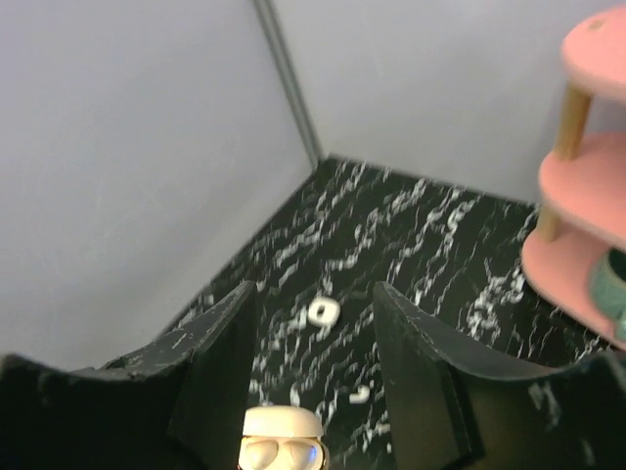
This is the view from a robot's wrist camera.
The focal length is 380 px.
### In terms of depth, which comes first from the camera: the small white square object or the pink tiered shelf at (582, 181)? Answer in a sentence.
It looks like the pink tiered shelf is nearer.

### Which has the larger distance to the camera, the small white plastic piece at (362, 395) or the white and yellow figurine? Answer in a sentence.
The farther one is the small white plastic piece.

